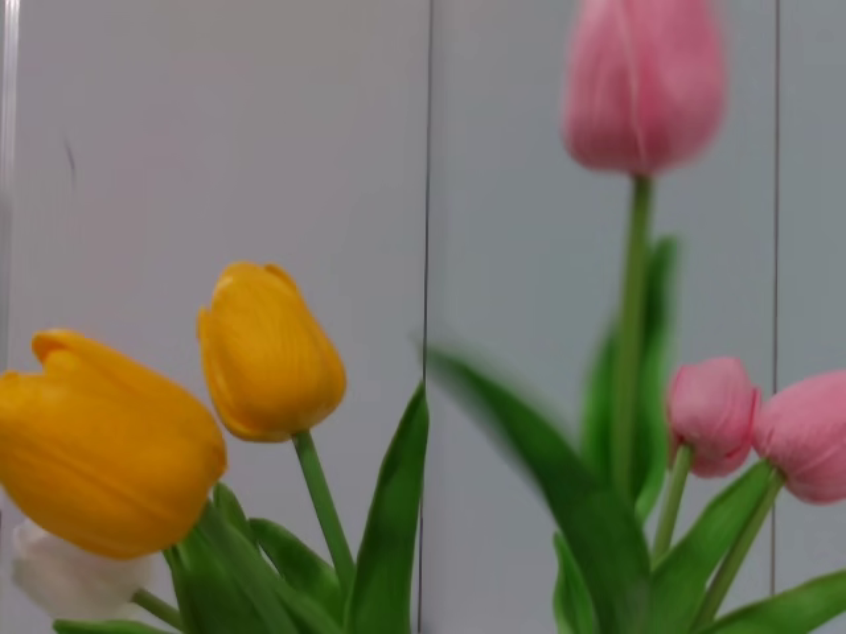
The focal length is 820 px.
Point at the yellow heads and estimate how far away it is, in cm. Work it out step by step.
Pixel: (271, 349)
Edge pixels: (222, 272), (301, 429)
Apparent span = √((301 - 222)² + (429 - 272)²) = 176 px
True span ≈ 4.5 cm
Depth = focal length × true span / apparent span = 820 × 4.5 / 176 = 21.0 cm
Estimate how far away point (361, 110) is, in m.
0.775
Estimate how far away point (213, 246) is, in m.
0.717
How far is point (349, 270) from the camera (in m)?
0.767
